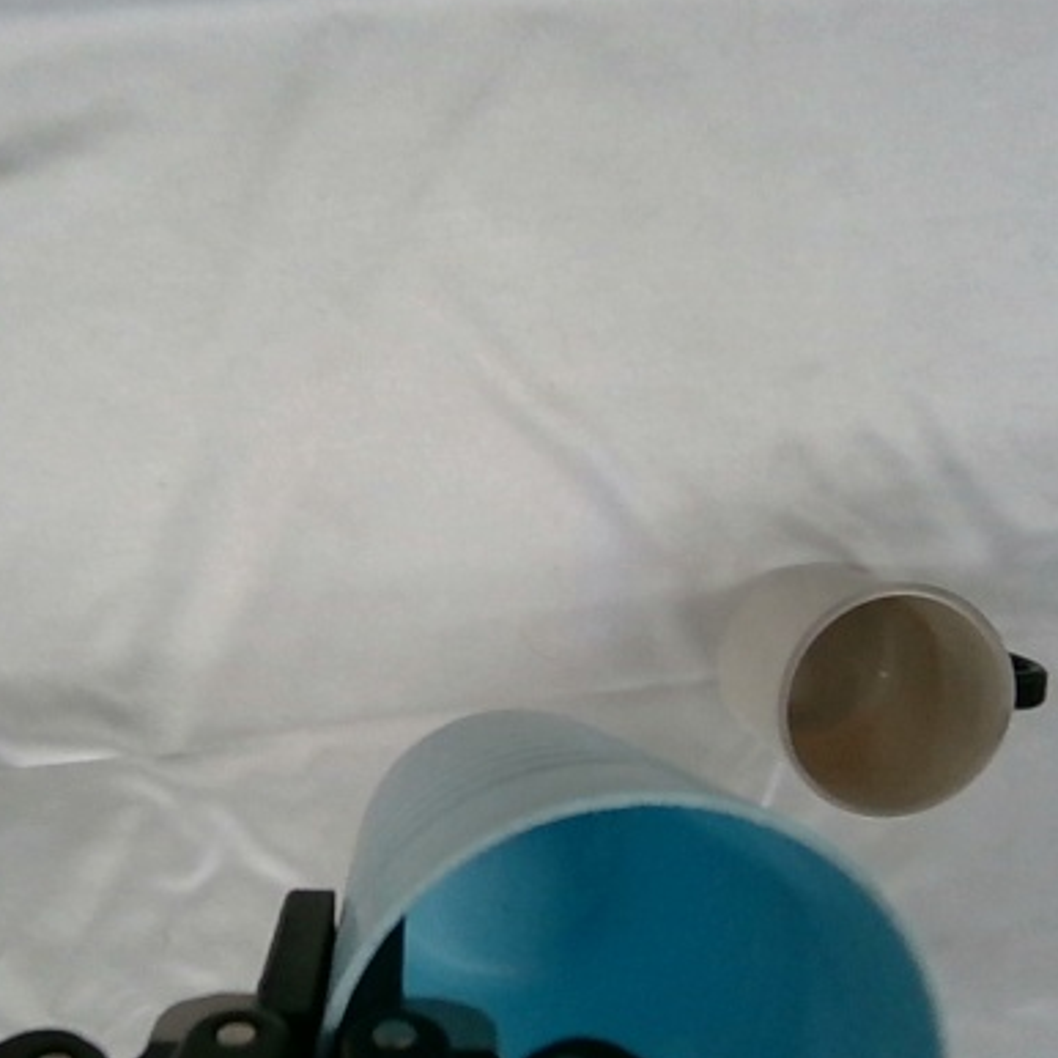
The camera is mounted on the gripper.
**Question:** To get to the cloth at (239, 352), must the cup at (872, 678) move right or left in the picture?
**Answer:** left

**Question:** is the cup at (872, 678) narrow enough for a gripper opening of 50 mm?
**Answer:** no

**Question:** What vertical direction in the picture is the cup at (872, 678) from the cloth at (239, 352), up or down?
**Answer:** down

